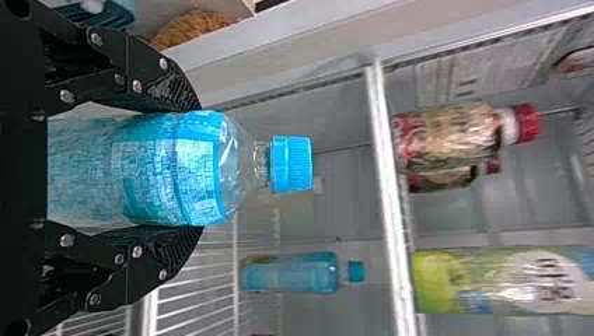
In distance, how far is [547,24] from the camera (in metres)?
0.284

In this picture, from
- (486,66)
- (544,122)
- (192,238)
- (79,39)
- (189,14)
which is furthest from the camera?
(189,14)

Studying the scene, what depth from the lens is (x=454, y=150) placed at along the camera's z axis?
0.285m

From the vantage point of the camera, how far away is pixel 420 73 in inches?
14.22

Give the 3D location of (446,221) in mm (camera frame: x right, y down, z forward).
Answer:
(272, 104, 570)

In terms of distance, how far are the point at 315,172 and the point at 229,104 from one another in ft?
1.030

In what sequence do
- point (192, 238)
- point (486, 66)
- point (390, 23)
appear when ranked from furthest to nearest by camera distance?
point (486, 66), point (390, 23), point (192, 238)

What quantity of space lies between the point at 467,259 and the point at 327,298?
0.411 metres

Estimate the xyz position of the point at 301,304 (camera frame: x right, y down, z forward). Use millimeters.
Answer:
(0, 289, 634)

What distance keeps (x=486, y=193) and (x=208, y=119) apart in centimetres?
55.9

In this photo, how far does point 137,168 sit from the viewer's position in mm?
145

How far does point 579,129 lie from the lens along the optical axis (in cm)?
49.1

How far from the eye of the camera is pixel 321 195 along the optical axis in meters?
0.666

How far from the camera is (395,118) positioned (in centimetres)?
31.3

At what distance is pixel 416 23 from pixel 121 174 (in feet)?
0.877

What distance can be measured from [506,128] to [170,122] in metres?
0.284

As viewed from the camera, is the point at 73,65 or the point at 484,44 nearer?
the point at 73,65

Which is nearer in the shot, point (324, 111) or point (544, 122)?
point (324, 111)

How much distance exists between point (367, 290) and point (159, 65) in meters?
0.570

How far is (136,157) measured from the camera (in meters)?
0.146

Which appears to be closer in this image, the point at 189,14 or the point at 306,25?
the point at 306,25

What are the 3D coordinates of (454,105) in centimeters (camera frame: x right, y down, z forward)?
(14.8, -5.9, 29.3)

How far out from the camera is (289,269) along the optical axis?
0.470 meters
